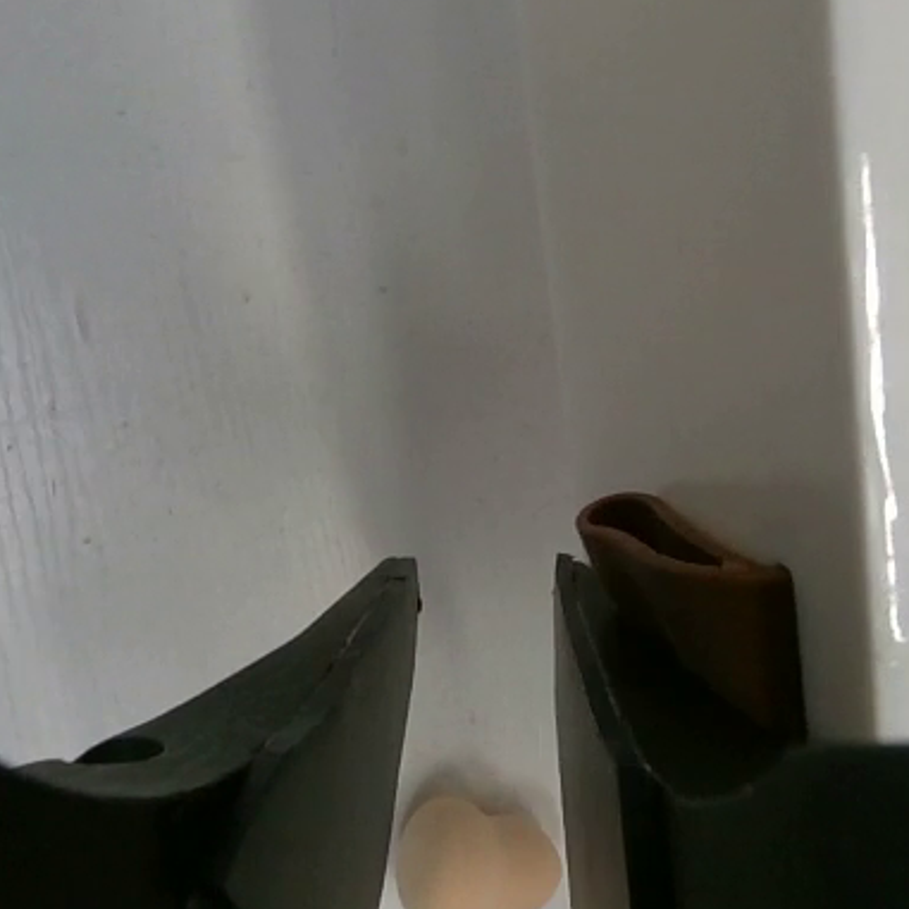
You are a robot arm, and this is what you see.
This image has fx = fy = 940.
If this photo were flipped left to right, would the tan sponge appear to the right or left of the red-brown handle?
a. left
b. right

b

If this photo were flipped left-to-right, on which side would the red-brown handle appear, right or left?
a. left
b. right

a

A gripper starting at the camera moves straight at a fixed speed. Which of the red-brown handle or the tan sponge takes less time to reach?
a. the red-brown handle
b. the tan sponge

a

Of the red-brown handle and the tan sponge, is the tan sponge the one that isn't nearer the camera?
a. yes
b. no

a

